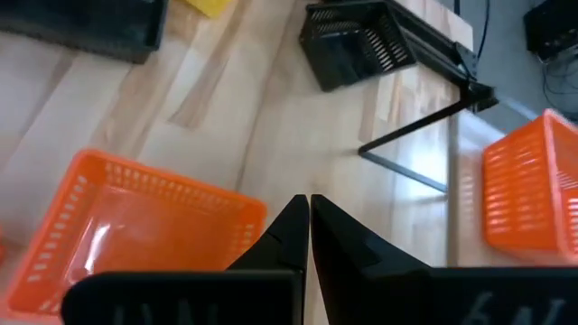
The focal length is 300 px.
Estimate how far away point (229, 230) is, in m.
0.296
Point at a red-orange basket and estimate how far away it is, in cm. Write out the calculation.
Pixel: (530, 161)
Edge pixels: (530, 123), (530, 258)
Size in the image = 258 - 123 = 135 px
Real size ≈ 10.4 cm
Depth = focal length × real size / size in the image = 300 × 10.4 / 135 = 23.1 cm
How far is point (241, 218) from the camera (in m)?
0.286
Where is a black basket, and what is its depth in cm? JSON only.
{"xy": [352, 39], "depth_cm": 45.4}
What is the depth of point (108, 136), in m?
0.275
